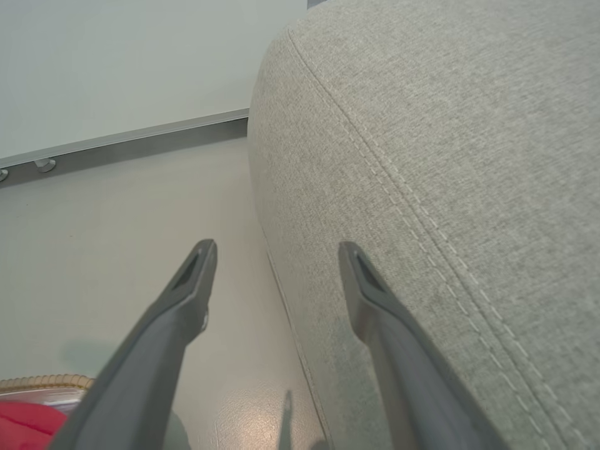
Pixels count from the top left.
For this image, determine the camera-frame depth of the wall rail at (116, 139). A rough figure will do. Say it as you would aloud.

fifty-six centimetres

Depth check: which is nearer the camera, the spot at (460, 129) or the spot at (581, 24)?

the spot at (460, 129)

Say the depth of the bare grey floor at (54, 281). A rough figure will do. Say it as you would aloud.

forty-six centimetres

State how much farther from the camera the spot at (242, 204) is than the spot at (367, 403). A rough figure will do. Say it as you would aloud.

forty-one centimetres

